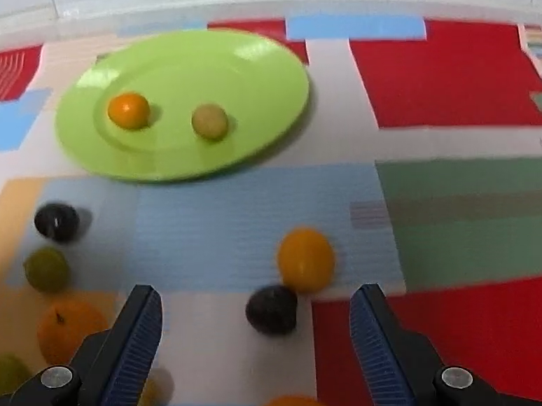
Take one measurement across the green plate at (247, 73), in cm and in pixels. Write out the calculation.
True size ≈ 21.3 cm
Edges: (58, 140), (305, 69)
Size in the image = √((305 - 58)² + (140 - 69)²) = 257 px
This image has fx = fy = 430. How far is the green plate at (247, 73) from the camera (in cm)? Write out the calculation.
Depth = focal length · true size / size in the image = 430 · 21.3 / 257 = 35.6 cm
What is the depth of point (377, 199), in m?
0.278
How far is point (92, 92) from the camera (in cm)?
37.1
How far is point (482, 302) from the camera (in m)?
0.217
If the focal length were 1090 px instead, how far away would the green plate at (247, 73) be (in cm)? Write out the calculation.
Depth = focal length · true size / size in the image = 1090 · 21.3 / 257 = 90.3 cm
